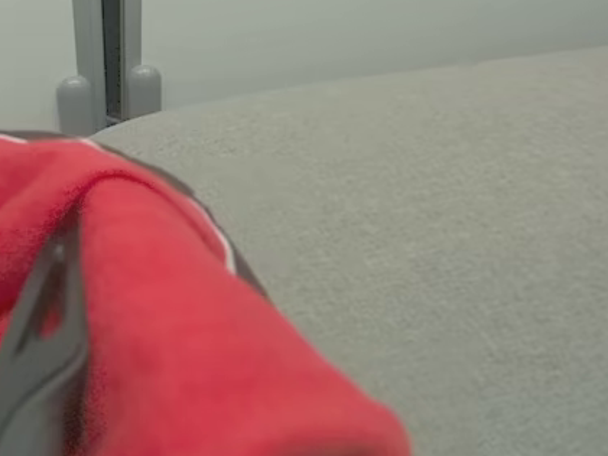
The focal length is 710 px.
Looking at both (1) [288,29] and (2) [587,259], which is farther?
(1) [288,29]

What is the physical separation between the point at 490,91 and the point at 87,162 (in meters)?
0.467

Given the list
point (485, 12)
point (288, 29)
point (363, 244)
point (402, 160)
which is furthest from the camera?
point (485, 12)

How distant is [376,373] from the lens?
0.999 feet

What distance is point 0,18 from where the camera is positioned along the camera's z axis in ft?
2.130

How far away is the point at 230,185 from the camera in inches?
15.87

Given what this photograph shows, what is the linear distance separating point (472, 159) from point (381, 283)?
0.407 feet

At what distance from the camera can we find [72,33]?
0.697 meters

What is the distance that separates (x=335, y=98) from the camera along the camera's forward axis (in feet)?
1.649

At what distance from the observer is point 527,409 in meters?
0.298

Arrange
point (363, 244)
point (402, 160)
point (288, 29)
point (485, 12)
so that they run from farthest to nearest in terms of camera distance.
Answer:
point (485, 12) → point (288, 29) → point (402, 160) → point (363, 244)

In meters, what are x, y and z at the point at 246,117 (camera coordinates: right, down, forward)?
(-0.038, -0.074, 0.474)

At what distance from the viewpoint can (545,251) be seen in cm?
37.1

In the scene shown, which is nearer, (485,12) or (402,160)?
(402,160)

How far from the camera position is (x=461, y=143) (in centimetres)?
44.8

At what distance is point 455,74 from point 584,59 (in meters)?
0.099

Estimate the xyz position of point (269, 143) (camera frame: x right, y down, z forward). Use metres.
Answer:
(-0.022, -0.052, 0.441)

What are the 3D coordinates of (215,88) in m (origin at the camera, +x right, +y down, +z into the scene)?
(-0.101, -0.162, 0.818)

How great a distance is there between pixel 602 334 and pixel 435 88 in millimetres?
242

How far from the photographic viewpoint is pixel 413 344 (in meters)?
0.318

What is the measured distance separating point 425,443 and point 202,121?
262 millimetres

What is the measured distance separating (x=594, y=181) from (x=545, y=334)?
128 mm
